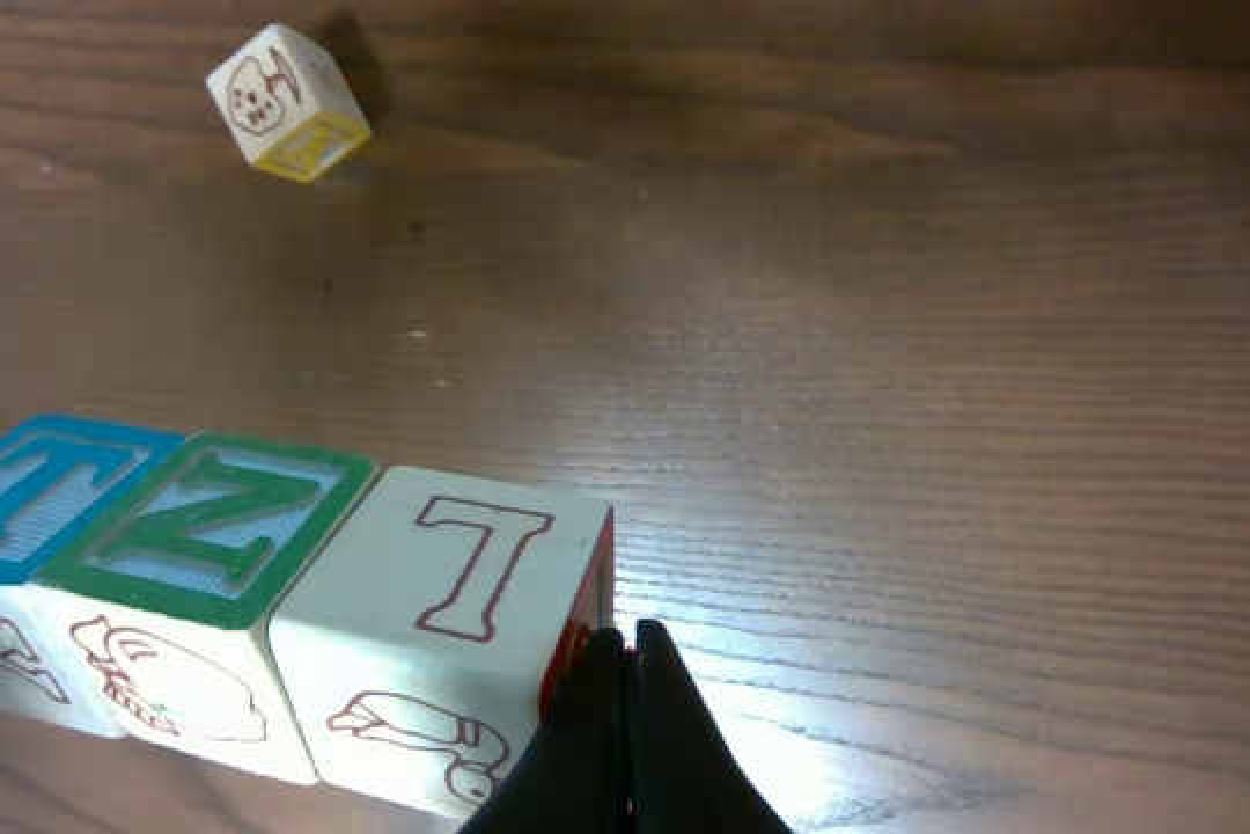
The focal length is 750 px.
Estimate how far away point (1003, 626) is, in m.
0.212
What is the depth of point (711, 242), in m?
0.222
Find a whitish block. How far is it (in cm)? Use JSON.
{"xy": [438, 615], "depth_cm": 7.7}
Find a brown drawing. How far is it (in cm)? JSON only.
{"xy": [172, 686], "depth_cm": 8.7}
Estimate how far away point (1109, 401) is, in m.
0.200
